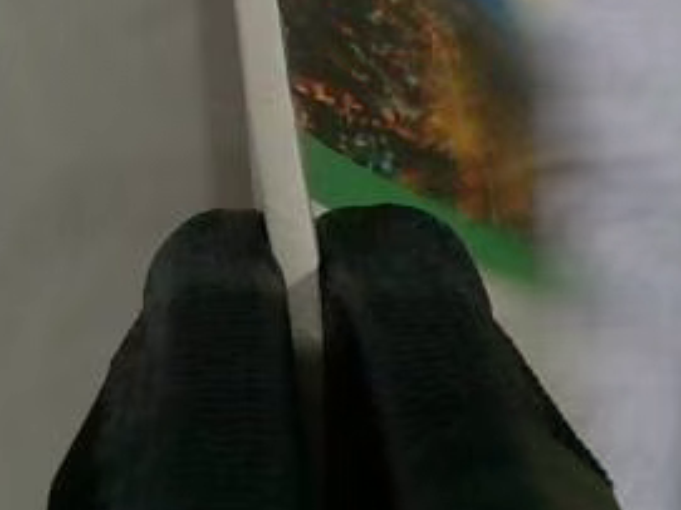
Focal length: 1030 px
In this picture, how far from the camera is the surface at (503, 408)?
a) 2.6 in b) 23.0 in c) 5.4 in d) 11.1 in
a)
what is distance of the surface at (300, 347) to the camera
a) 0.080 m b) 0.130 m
a)
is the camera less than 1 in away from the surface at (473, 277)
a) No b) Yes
a)
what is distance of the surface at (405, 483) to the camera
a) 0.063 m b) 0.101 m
a)
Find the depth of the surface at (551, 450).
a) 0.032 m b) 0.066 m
b)
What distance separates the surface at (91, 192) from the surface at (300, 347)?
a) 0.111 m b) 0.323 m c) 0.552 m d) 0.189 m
a)
